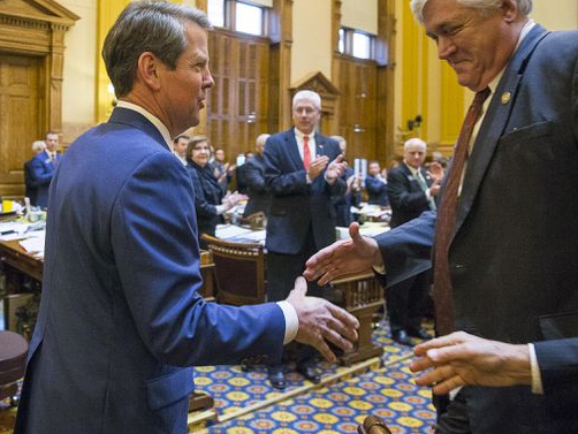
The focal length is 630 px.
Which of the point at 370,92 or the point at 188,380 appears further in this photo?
the point at 370,92

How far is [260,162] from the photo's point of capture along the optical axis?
4.94 m

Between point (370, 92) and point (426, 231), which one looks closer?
point (426, 231)

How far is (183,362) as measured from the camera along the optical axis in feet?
4.42

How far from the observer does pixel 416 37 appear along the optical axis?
51.7ft

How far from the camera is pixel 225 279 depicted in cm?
439

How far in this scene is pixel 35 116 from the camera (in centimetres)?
992

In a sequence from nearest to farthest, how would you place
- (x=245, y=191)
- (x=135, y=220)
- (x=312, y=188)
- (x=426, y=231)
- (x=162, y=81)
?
(x=135, y=220)
(x=162, y=81)
(x=426, y=231)
(x=312, y=188)
(x=245, y=191)

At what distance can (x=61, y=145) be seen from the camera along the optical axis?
9.73 m

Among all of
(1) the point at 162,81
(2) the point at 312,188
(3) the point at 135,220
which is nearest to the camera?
(3) the point at 135,220

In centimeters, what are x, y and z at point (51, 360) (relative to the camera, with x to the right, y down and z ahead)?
(-56, 34, 149)

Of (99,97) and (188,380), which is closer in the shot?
(188,380)

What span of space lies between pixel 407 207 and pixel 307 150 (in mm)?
1252

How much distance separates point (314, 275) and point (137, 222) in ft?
2.26

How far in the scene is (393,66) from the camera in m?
15.3

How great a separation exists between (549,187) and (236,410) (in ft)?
9.62

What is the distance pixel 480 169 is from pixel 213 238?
3.18 m

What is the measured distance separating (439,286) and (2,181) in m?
9.31

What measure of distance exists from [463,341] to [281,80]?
12184mm

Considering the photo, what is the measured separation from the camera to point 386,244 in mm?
1818

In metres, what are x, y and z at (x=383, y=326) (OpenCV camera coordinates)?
(0.89, 1.02, 5.90)

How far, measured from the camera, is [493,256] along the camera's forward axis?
1378 mm

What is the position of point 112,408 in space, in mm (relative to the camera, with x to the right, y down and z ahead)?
(-396, 428, 1414)
